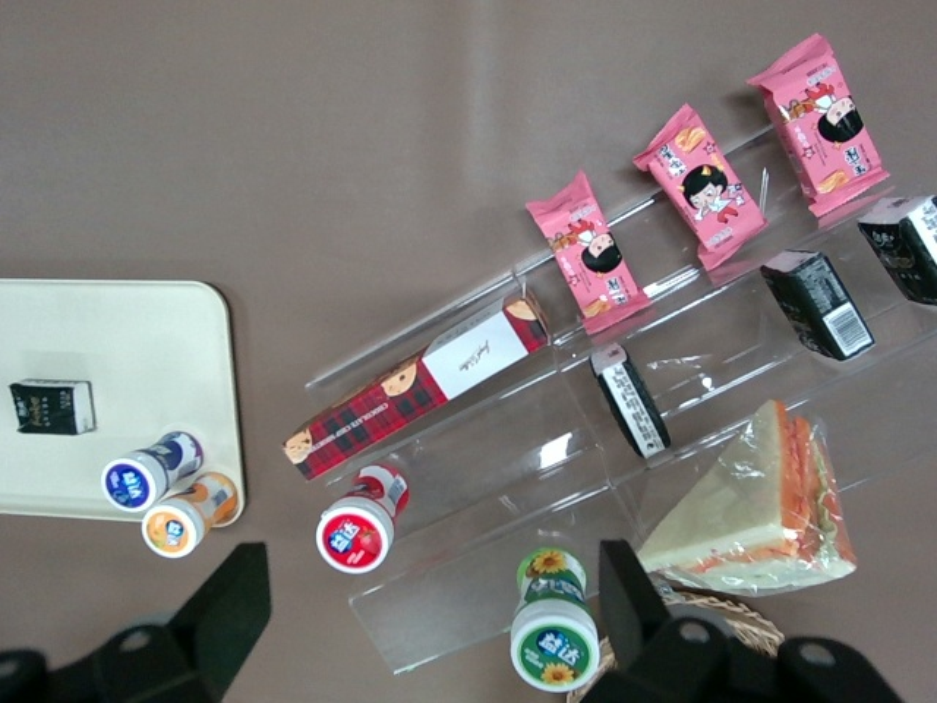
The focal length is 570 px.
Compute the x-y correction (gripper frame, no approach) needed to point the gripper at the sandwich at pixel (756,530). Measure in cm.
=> Move 16.2cm to the right and 6.3cm down.
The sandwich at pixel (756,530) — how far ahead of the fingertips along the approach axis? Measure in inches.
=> 5.7in more.
